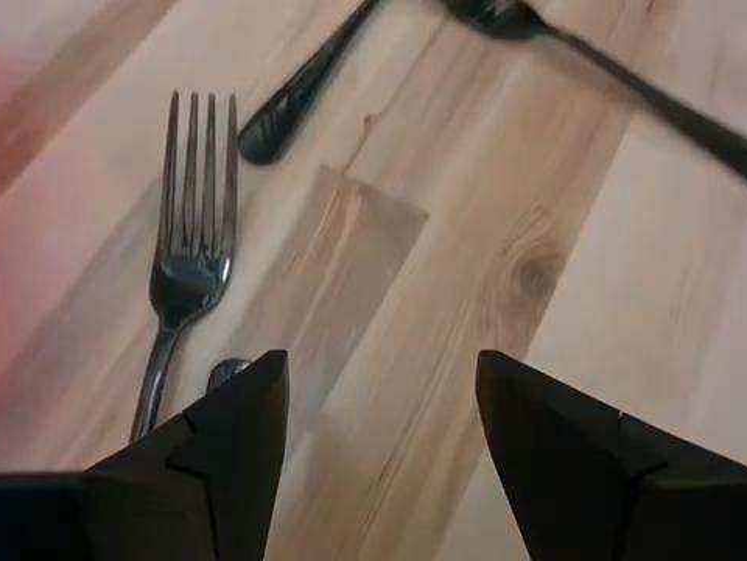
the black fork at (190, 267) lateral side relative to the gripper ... left
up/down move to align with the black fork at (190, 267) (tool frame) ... up: 0.007 meters
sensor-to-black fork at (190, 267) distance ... 0.159 meters
